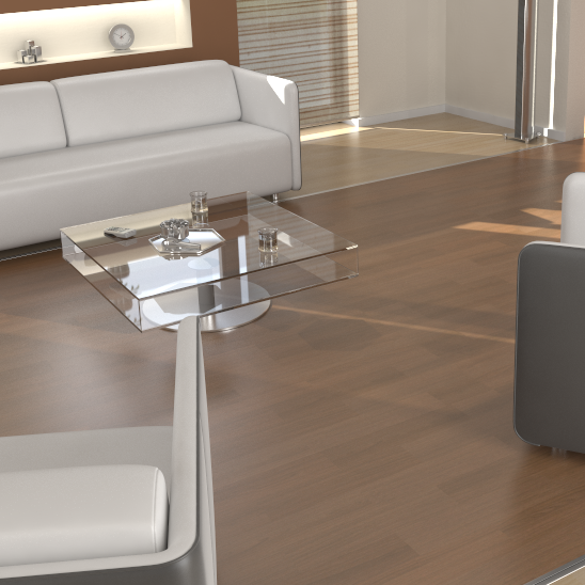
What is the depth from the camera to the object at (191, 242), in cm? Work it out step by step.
Edge pixels: (149, 242), (224, 240)
Real size across the view ~ 29.5 cm
Apparent size = sqrt((224 - 149)**2 + (242 - 240)**2) = 75 px
Focal length ~ 950 px
Depth = focal length * real size / apparent size = 950 * 29.5 / 75 = 373.7 cm
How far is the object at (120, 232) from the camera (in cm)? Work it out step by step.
Edge pixels: (103, 231), (136, 234)
Real size across the view ~ 13.3 cm
Apparent size = sqrt((136 - 103)**2 + (234 - 231)**2) = 33 px
Depth = focal length * real size / apparent size = 950 * 13.3 / 33 = 382.9 cm
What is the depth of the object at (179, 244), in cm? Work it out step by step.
Edge pixels: (162, 244), (201, 245)
Real size across the view ~ 15.2 cm
Apparent size = sqrt((201 - 162)**2 + (245 - 244)**2) = 39 px
Depth = focal length * real size / apparent size = 950 * 15.2 / 39 = 370.3 cm
